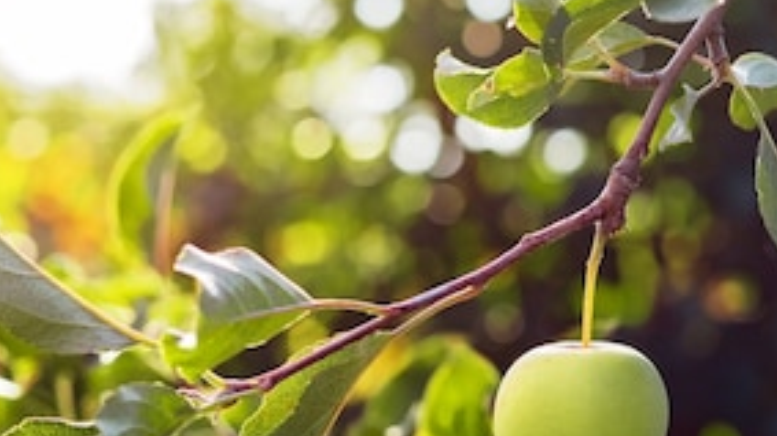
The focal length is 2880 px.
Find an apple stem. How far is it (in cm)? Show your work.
Position in the image: (591, 281)
Edges: (583, 344), (599, 220)
Size in pixels = √((599 − 583)² + (344 − 220)²) = 125 px
Real size ≈ 4.6 cm
Distance from the camera = focal length × real size ÷ size in pixels = 2880 × 4.6 ÷ 125 = 106.0 cm
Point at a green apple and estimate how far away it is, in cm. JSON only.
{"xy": [580, 423], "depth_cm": 110.8}
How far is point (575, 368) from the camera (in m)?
1.114
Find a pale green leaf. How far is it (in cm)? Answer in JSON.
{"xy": [4, 270], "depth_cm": 109.2}
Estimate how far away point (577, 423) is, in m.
1.108
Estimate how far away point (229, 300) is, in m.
1.021
